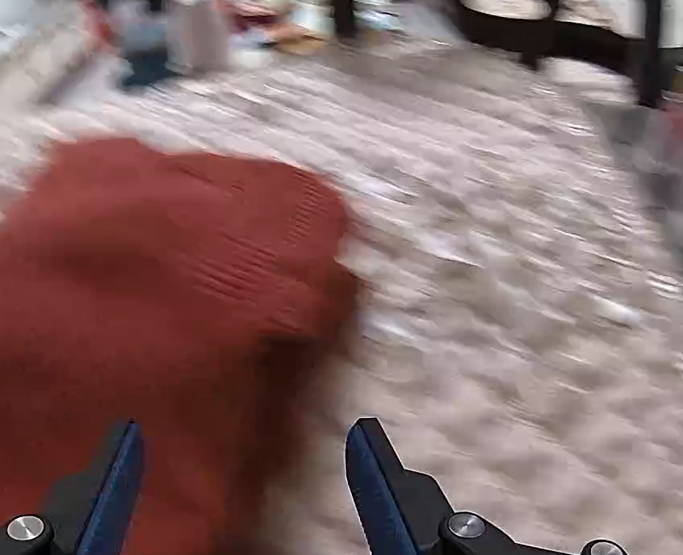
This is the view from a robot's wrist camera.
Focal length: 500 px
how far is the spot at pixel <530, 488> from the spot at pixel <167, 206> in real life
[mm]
Just about 199 mm.
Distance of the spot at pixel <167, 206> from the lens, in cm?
Depth: 21.4 cm.
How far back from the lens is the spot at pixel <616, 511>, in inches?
Estimated at 6.6 in.
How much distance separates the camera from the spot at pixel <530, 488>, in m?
Depth: 0.179 m.
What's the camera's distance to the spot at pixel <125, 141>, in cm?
Close to 28.1 cm.
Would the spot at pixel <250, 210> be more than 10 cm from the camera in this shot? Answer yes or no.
Yes.
